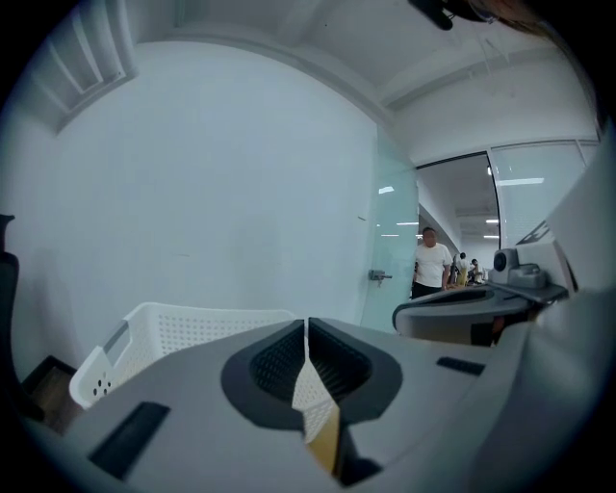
Q: Out of the point at (374,326) and the point at (253,122), which one is the farther away?
A: point at (374,326)
Q: Depth of the point at (207,141) from the viewer, in inches? Number only.
A: 21.0
Q: Camera distance of the point at (185,228), in inches? Number only.
A: 20.8
Q: Does the camera see the point at (260,178) at a greater distance than the point at (197,260)? Answer yes or no.
A: yes
